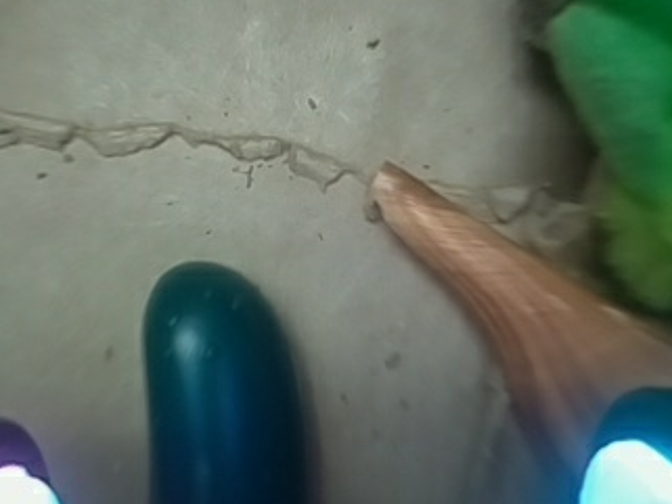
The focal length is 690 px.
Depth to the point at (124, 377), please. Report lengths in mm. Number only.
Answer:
113
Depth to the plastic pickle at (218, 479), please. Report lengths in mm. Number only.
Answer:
95
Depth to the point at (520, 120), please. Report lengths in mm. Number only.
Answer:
114
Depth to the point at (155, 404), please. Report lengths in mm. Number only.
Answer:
98
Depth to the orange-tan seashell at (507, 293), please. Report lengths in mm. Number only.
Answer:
104
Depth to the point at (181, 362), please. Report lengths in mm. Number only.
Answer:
96
